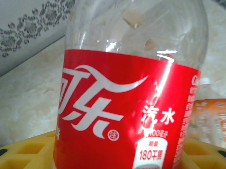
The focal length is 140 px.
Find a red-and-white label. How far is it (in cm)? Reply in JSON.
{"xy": [123, 112], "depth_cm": 4.9}
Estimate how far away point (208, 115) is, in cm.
27.1
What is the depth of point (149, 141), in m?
0.050
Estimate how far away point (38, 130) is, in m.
0.329
